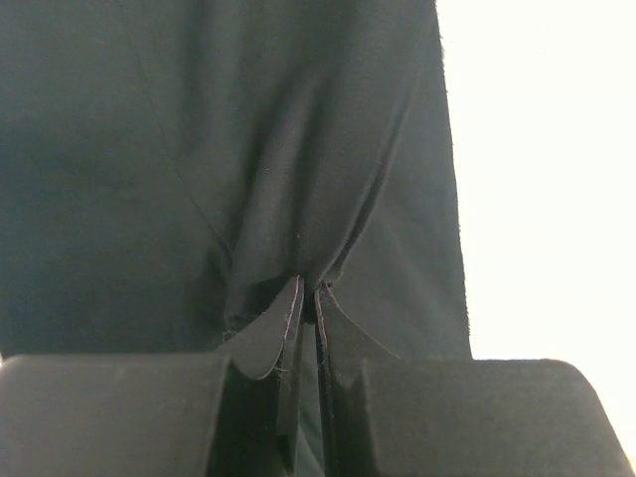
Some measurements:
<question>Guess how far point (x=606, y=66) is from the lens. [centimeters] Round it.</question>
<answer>27 cm</answer>
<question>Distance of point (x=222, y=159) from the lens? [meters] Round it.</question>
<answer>0.16 m</answer>
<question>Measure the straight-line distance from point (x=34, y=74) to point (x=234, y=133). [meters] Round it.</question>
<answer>0.07 m</answer>
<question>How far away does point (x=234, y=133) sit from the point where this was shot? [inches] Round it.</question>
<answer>6 in</answer>
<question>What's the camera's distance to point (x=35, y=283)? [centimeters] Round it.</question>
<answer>14 cm</answer>
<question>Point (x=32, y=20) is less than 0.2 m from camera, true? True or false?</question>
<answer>true</answer>
